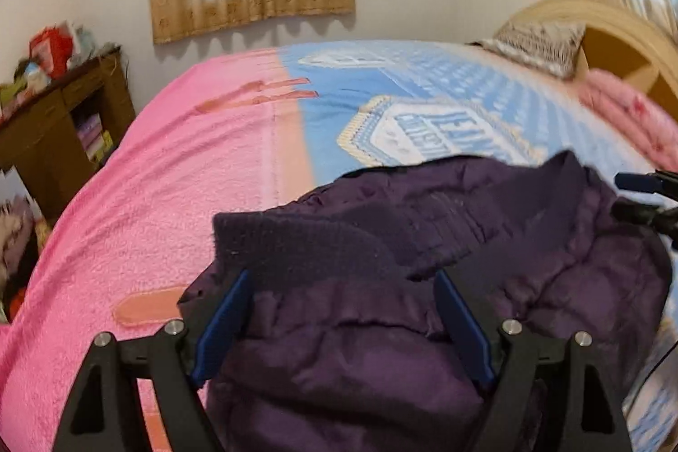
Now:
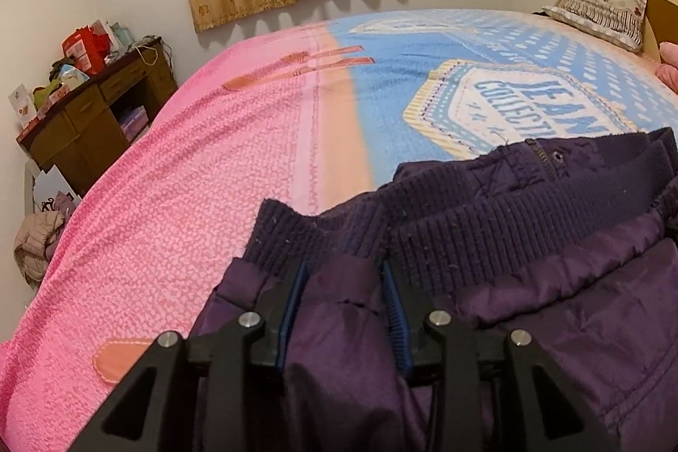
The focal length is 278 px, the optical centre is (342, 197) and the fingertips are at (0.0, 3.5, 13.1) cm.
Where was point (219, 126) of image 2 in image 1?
[200, 142]
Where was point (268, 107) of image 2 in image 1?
[237, 130]
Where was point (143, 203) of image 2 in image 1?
[145, 197]
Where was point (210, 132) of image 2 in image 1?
[193, 146]
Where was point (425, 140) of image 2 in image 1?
[352, 158]
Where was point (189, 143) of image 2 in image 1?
[177, 153]
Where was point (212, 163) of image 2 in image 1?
[198, 169]
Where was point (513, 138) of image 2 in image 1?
[415, 157]
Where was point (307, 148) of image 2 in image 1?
[269, 161]
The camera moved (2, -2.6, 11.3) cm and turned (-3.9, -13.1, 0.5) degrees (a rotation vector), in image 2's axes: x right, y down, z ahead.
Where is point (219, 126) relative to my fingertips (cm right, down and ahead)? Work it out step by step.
Same point in image 1: (200, 142)
Lens distortion: too large to triangulate
Estimated depth ≈ 30.2 cm
Right of the camera ≈ -14.7 cm
Down from the camera ≈ -8.4 cm
From the fingertips = (right, down, depth) − fingertips = (-14.7, -8.4, 30.2) − (0.0, 3.5, 13.1) = (-14.7, -11.9, 17.1) cm
Would the fingertips close on that exact spot? no
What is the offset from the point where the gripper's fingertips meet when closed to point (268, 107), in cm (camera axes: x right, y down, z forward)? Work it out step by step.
Same point in image 1: (237, 130)
Lens distortion: too large to triangulate
Estimated depth ≈ 32.1 cm
Right of the camera ≈ -9.0 cm
Down from the camera ≈ -11.1 cm
From the fingertips = (right, down, depth) − fingertips = (-9.0, -11.1, 32.1) − (0.0, 3.5, 13.1) = (-9.0, -14.6, 19.0) cm
Would the fingertips close on that exact spot? no
